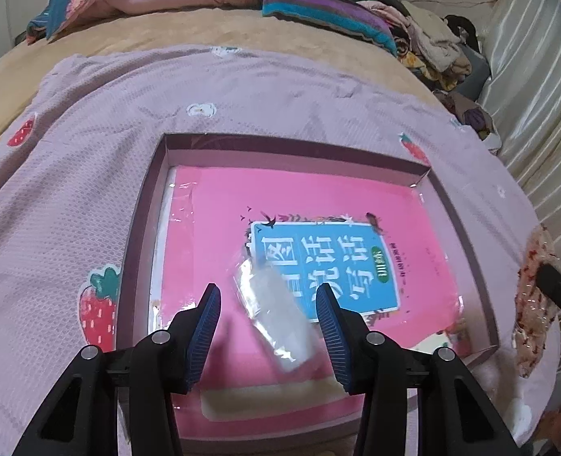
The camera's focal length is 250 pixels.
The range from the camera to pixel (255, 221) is 202 millimetres.
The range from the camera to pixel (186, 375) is 57 millimetres.
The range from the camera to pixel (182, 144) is 198 millimetres.
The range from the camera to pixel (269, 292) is 152 millimetres.
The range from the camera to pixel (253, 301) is 152 millimetres.
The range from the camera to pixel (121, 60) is 271 millimetres.
